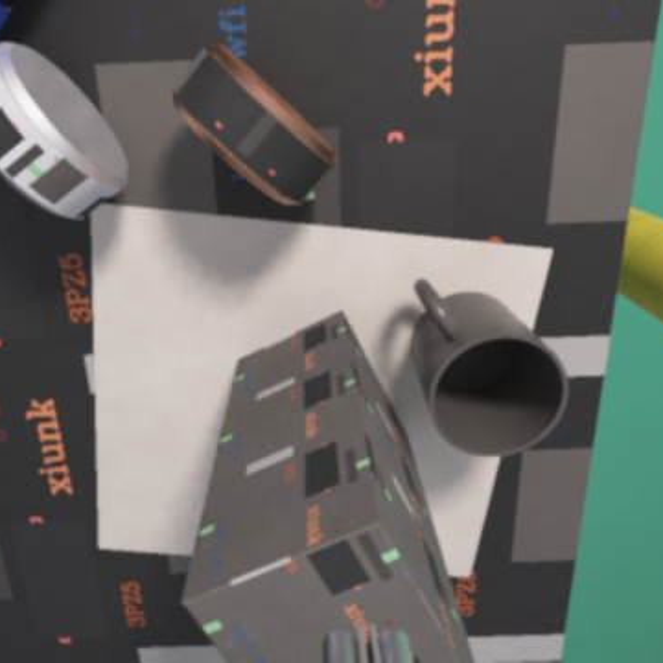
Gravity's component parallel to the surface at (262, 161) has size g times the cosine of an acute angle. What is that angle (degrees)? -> 73°
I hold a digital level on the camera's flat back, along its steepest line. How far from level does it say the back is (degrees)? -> 22°
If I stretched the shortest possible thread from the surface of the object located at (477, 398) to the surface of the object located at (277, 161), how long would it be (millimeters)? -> 78 millimetres
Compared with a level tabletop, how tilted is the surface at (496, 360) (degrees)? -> 1°
